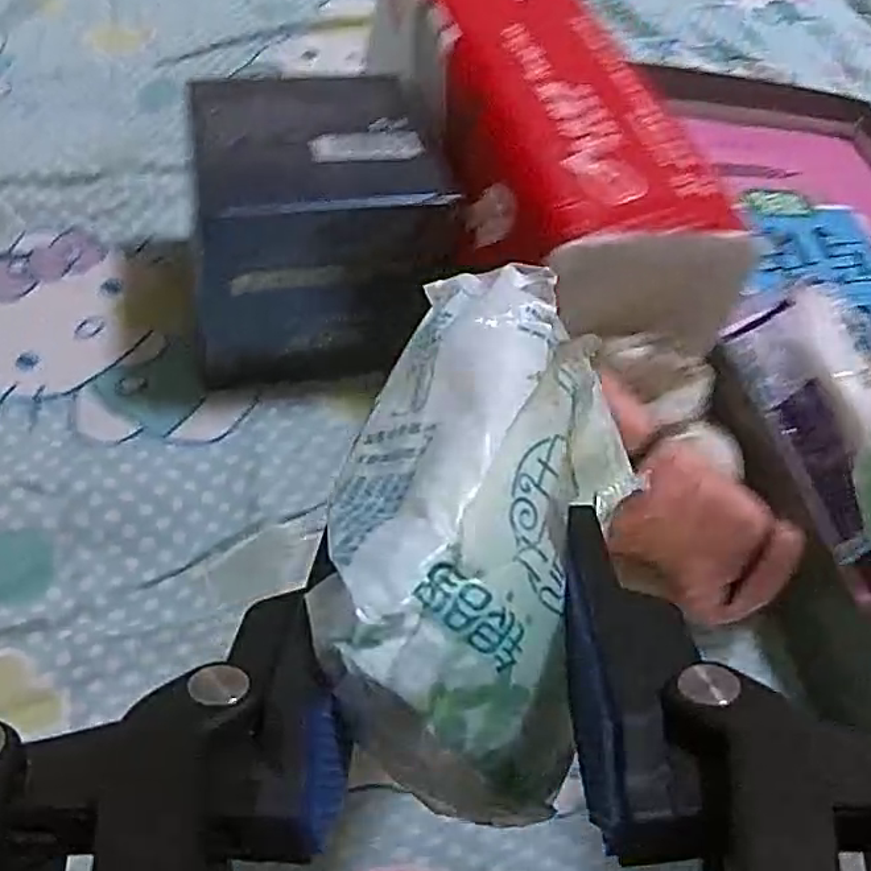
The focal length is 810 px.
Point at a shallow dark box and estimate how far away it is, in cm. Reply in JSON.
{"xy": [325, 201], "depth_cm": 21.4}
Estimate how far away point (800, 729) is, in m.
0.069
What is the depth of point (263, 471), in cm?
22.7
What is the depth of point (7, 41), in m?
0.310
